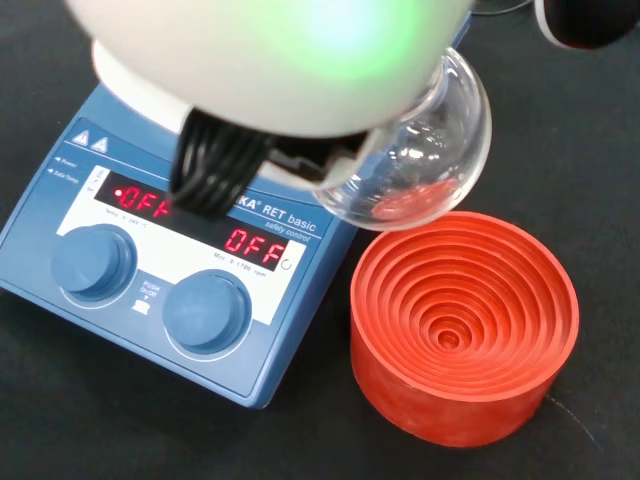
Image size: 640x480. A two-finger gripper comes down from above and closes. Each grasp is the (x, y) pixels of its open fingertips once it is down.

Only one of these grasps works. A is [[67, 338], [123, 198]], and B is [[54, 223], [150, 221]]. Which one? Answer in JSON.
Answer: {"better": "A", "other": "slips"}

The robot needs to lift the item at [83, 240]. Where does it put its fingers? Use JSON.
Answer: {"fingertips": [[59, 316], [128, 213]]}

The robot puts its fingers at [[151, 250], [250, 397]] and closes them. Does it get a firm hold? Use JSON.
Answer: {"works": true}

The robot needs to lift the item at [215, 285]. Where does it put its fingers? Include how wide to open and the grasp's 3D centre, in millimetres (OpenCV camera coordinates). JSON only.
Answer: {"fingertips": [[170, 369], [244, 260]], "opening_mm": 57, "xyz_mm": [-50, 32, 269]}

